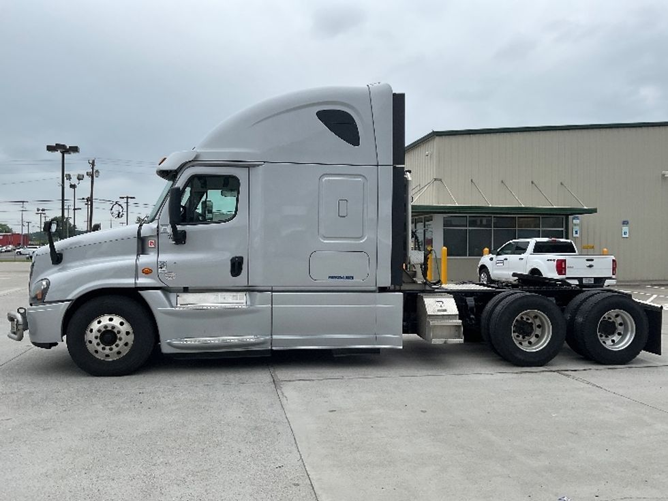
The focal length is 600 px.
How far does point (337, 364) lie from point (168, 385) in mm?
2255

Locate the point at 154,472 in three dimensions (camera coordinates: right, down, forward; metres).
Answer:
(-1.26, 1.55, 4.23)

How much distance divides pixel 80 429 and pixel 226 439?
1336mm

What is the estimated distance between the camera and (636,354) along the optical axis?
26.8 ft

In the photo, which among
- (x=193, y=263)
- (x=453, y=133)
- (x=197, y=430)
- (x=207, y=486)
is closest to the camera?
(x=207, y=486)

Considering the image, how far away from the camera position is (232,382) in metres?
6.98

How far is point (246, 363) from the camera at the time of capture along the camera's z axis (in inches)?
316

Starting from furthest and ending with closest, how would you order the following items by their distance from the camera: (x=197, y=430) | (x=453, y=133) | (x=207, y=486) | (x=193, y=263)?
(x=453, y=133) → (x=193, y=263) → (x=197, y=430) → (x=207, y=486)

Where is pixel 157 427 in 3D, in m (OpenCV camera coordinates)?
(-1.54, 1.54, 5.25)

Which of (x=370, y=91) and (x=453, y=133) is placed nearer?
(x=370, y=91)

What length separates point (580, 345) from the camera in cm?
808

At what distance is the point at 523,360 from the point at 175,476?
510 cm

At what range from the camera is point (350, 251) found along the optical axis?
739 centimetres

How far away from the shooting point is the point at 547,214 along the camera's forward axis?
84.7ft

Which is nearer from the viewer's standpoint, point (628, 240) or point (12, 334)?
point (12, 334)

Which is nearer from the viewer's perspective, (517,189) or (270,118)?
(270,118)

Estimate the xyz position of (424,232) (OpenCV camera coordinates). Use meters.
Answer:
(3.98, -0.80, 26.39)

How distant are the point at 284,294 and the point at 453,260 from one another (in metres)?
19.0

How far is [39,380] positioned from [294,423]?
354 cm

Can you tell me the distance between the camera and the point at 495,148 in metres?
26.8

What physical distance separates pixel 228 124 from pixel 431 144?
69.1ft

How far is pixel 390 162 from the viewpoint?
742cm

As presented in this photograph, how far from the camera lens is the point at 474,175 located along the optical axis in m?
26.8
